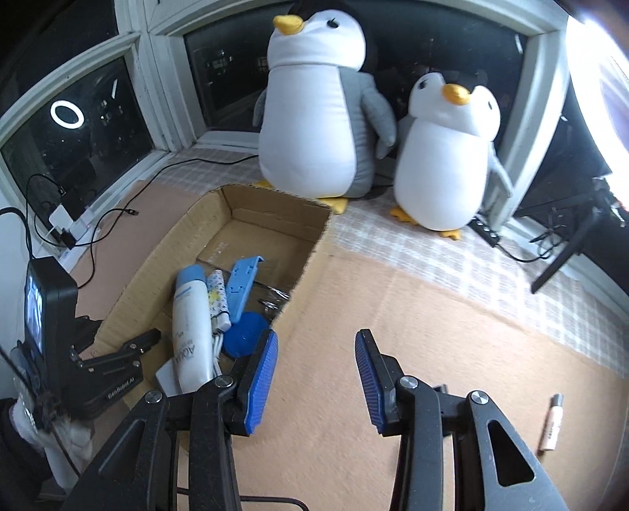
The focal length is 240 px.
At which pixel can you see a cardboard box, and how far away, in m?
(275, 204), 0.280 m

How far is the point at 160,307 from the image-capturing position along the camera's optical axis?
25.0 centimetres

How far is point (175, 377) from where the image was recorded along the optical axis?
0.182 meters

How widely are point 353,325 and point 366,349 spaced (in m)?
0.145

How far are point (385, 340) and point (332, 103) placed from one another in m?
0.265

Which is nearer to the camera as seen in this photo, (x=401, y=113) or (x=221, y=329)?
(x=221, y=329)

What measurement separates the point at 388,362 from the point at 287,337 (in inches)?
5.93

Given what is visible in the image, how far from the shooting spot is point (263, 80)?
0.351m

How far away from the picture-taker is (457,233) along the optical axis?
0.297 m

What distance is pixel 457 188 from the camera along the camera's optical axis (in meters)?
0.233

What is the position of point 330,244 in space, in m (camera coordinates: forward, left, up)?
(0.250, -0.014, 0.030)

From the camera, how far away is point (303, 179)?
29.7cm

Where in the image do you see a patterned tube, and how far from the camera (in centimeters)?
(218, 299), 23.0 centimeters

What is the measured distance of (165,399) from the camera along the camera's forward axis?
0.064 meters

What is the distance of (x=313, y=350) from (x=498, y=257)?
0.291 metres

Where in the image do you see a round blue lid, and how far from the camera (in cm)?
(246,334), 21.8 cm

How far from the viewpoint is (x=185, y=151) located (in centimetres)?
50.2

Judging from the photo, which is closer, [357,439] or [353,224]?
[357,439]

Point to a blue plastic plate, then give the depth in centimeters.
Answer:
(244, 283), 24.1 centimeters

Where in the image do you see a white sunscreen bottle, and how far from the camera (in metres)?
(191,326), 0.193 metres

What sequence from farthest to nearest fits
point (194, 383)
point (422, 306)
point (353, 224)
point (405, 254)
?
point (353, 224)
point (405, 254)
point (422, 306)
point (194, 383)

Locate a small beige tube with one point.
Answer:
[552,423]

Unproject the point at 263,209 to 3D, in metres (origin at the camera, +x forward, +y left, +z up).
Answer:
(0.295, 0.066, 0.081)
